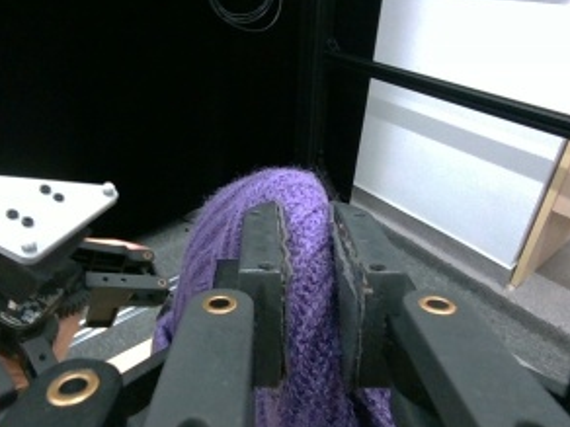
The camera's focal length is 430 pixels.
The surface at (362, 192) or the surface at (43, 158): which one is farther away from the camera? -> surface at (362, 192)
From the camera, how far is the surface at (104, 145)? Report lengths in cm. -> 131
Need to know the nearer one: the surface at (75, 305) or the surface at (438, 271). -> surface at (75, 305)
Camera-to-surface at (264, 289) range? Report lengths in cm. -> 8
